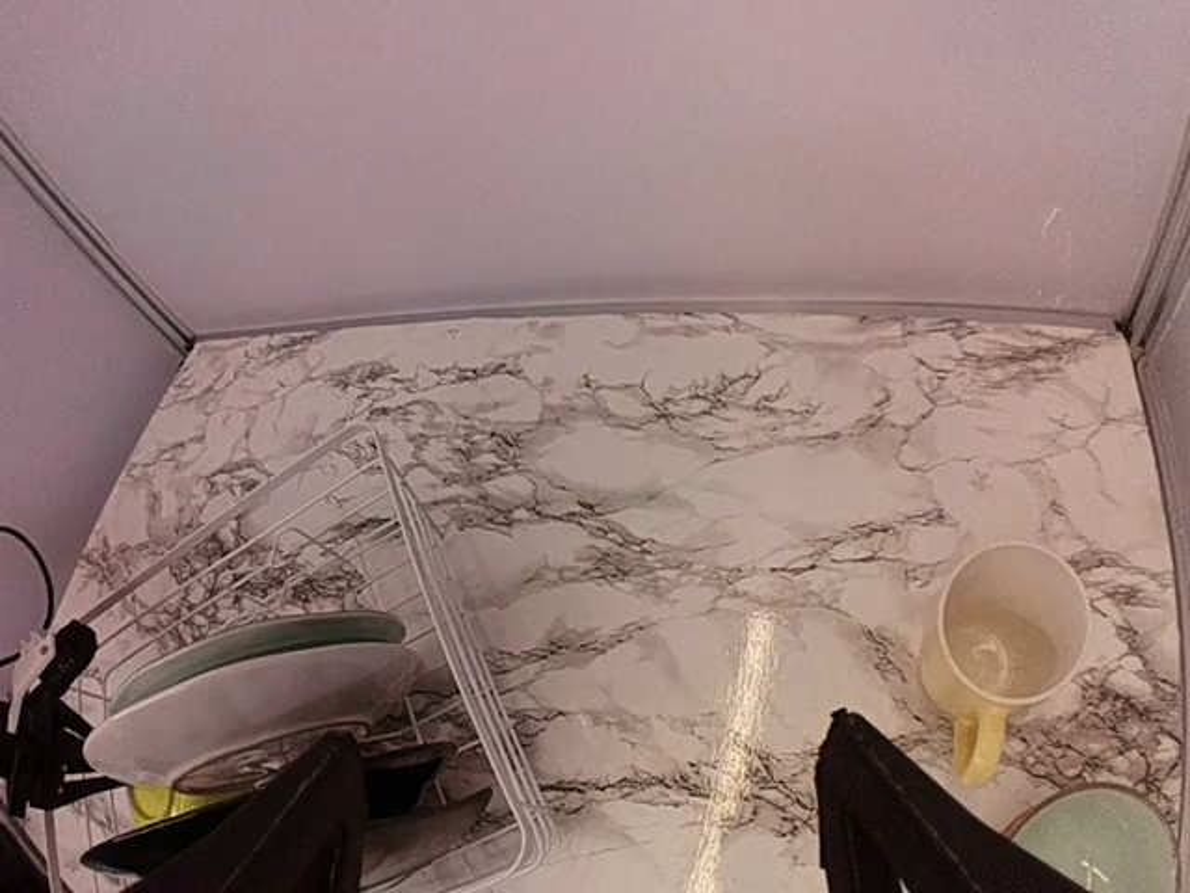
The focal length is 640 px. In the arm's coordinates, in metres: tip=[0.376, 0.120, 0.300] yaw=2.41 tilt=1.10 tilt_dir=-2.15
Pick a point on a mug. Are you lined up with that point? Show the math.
Mug: at (1006, 640)
Where the gripper would land if lowered straight down: (729, 817)
Gap right in the picture ≈ 0.177 m
Gap up in the picture ≈ 0.069 m
Picture right, in the arm's axes = (cos(yaw), sin(yaw)) = (cos(2.41), sin(2.41)) = (-0.744, 0.668)
Picture up, in the arm's axes = (-sin(yaw), cos(yaw)) = (-0.668, -0.744)
Move = gap right × picture right + gap up × picture up = 0.177 × (-0.744, 0.668) + 0.069 × (-0.668, -0.744) = (-0.178, 0.067) m
Target = tip + move = (0.376, 0.120) + (-0.178, 0.067) = (0.198, 0.187) m
Length of the move = √((-0.178)² + 0.067²) = 0.190 m
Lined up (within 0.02 m)? 0.190 ≥ 0.02, so no
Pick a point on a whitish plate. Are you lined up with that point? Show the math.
Whitish plate: at (216, 733)
Where the gripper would land if lowered straight down: (729, 817)
Gap right in the picture ≈ -0.210 m
Gap up in the picture ≈ 0.023 m
Picture right, in the arm's axes = (cos(yaw), sin(yaw)) = (cos(2.41), sin(2.41)) = (-0.744, 0.668)
Picture up, in the arm's axes = (-sin(yaw), cos(yaw)) = (-0.668, -0.744)
Move = gap right × picture right + gap up × picture up = -0.210 × (-0.744, 0.668) + 0.023 × (-0.668, -0.744) = (0.141, -0.157) m
Target = tip + move = (0.376, 0.120) + (0.141, -0.157) = (0.517, -0.037) m
Length of the move = √(0.141² + (-0.157)²) = 0.211 m
Lined up (within 0.02 m)? 0.211 ≥ 0.02, so no
